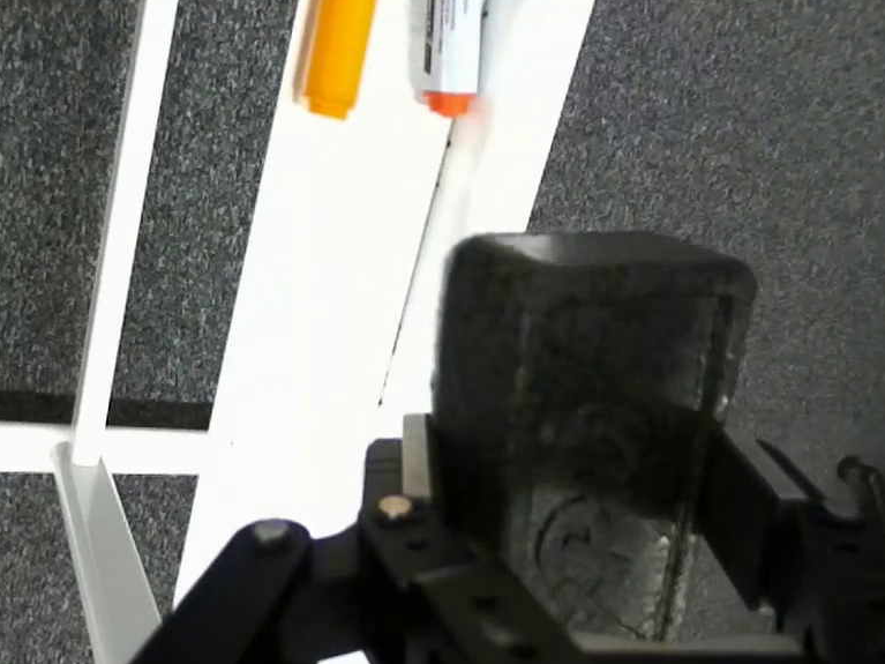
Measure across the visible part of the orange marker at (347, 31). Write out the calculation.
True span: about 1.7 cm
Endpoints: (310, 24), (369, 36)
Span in pixels = sqrt((369 - 310)^2 + (36 - 24)^2) = 60 px
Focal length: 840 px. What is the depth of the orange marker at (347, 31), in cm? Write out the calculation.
Distance from the camera = focal length * true span / span in pixels = 840 * 1.7 / 60 = 23.8 cm
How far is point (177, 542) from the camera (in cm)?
110.6
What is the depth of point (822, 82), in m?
1.335
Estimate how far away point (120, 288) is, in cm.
80.1
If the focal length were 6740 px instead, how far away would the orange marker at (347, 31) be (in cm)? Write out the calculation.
Distance from the camera = focal length * true span / span in pixels = 6740 * 1.7 / 60 = 191.0 cm
